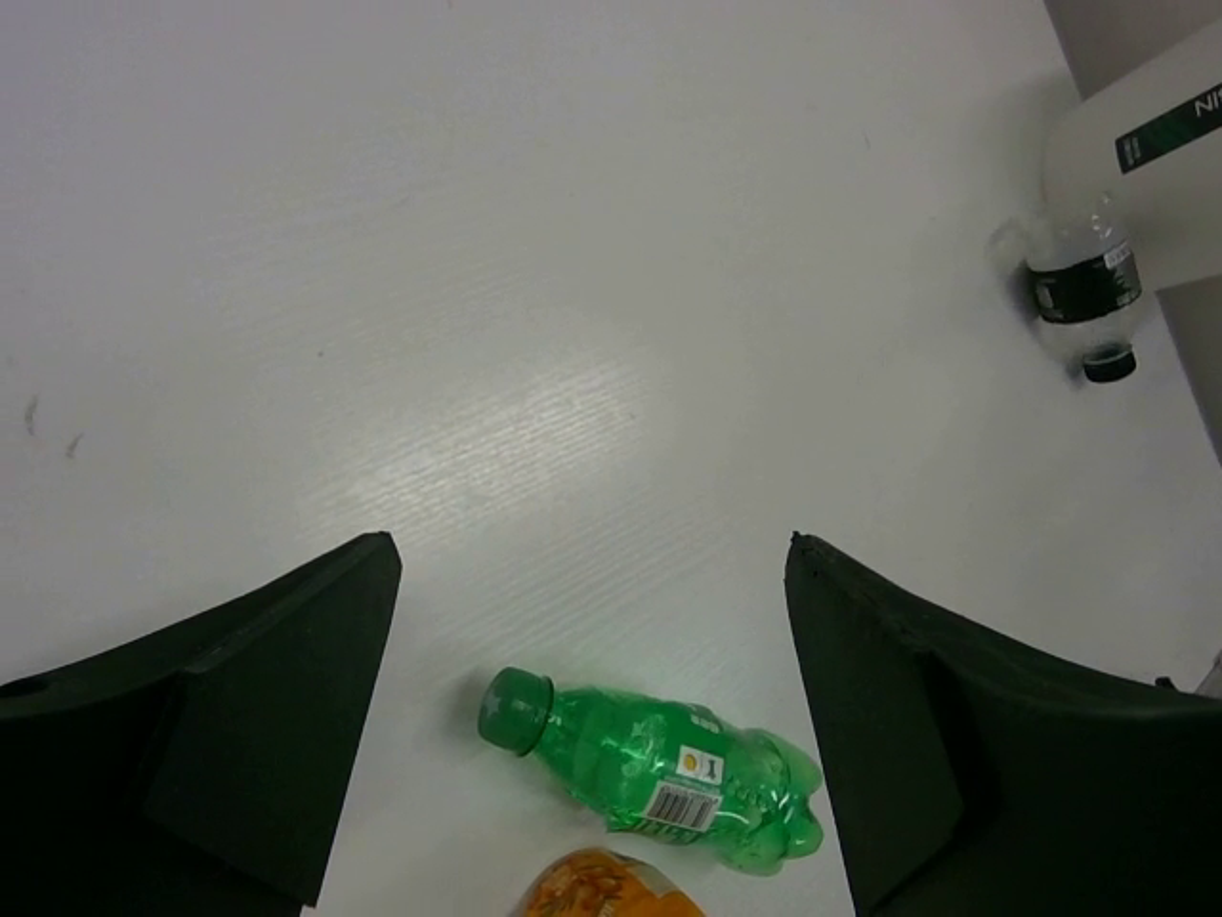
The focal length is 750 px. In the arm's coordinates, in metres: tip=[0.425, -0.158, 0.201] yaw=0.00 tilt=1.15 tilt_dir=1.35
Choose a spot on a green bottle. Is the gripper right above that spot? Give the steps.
Green bottle: at (659, 774)
Spot straight below the gripper: (406, 596)
Offset right in the image: about 0.091 m
Offset up in the image: about -0.070 m
Image right, in the arm's axes = (cos(yaw), sin(yaw)) = (cos(0.00), sin(0.00)) = (1.000, 0.000)
Image up, in the arm's axes = (-sin(yaw), cos(yaw)) = (0.000, 1.000)
Move = offset right * image right + offset up * image up = 0.091 * (1.000, 0.000) + (-0.070) * (0.000, 1.000) = (0.091, -0.070) m
New position = tip + move = (0.425, -0.158) + (0.091, -0.070) = (0.516, -0.228) m
Distance to move = sqrt(0.091^2 + (-0.070)^2) = 0.115 m
Lined up (within 0.02 m)? 0.115 >= 0.02, so no
